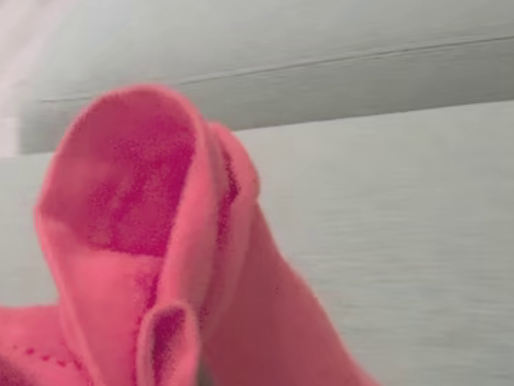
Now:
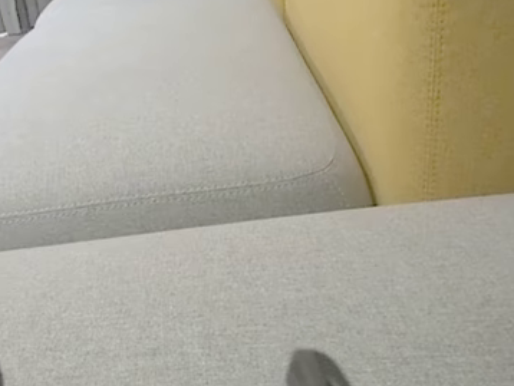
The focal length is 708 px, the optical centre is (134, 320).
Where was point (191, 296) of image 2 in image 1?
[500, 239]
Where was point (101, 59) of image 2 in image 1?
out of view
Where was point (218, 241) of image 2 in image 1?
out of view
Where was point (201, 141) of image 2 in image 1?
out of view
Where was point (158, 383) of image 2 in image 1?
out of view
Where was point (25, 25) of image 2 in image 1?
out of view
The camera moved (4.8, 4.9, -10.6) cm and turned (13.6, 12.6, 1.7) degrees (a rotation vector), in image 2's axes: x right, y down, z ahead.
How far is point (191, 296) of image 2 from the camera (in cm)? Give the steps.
In image 1: (500, 239)
Lens distortion: small
Without the rotation = (500, 239) rotated by (-13.6, -12.6, -1.7) degrees = (320, 400)
Parallax in x = 320 - 191 = 129 px
Pixels from centre = 320 - 134 = 186 px
Depth = (focal length * move right - pixels from centre * move ahead) / parallax = (708 * 4.8 - 186 * (-10.6)) / 129 = (3398.4 - (-1971.6)) / 129 = 5370 / 129 = 41.6 cm
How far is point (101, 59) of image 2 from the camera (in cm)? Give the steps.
In image 1: out of view, so can't triangulate
Estimated depth ~ 107.8 cm
